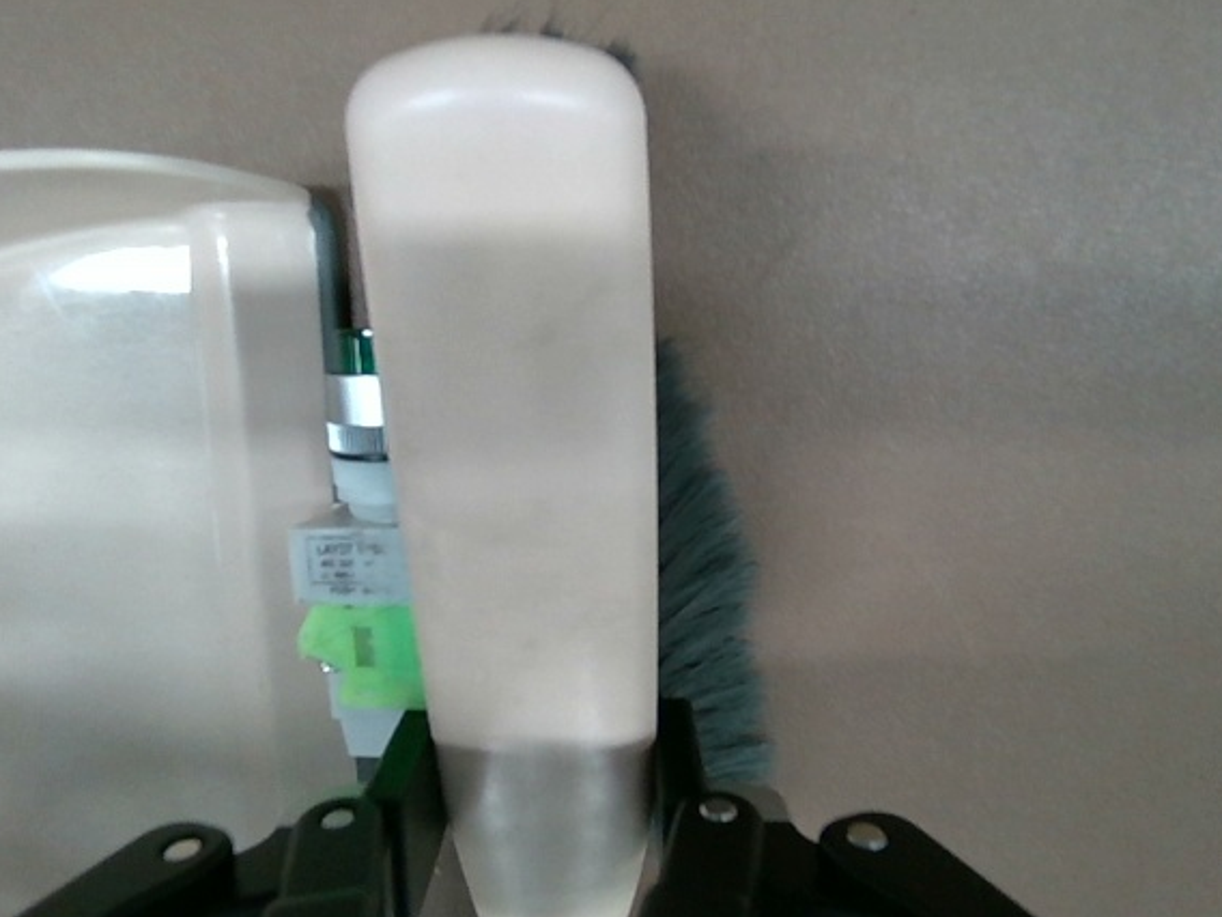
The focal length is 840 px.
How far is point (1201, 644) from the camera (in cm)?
16.3
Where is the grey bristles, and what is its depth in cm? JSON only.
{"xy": [706, 586], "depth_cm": 16.8}
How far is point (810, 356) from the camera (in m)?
0.16
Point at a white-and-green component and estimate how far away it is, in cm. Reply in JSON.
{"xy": [358, 612], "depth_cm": 15.1}
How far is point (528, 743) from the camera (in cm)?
12.7
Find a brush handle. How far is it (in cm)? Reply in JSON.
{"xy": [502, 394], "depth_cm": 11.3}
